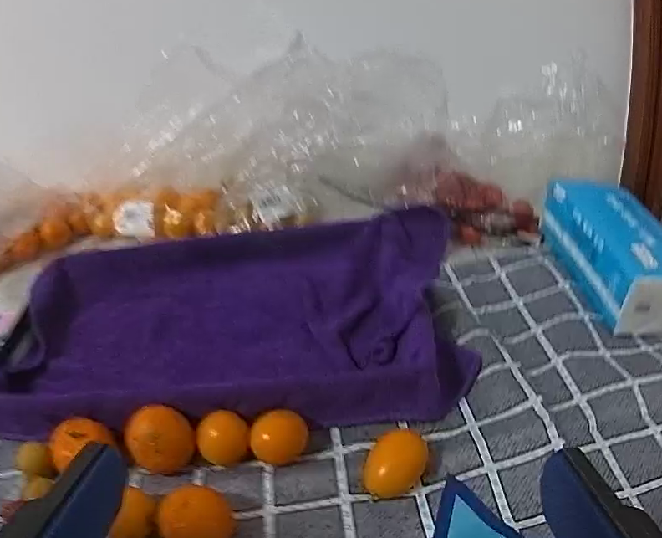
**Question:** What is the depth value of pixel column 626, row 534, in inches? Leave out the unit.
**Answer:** 2.8

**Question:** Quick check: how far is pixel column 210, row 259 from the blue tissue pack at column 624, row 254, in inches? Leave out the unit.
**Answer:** 14.2

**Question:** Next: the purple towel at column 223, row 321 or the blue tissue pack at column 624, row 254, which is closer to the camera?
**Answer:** blue tissue pack

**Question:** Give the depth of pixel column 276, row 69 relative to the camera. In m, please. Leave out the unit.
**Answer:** 0.563

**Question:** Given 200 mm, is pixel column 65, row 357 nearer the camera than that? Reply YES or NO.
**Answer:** NO

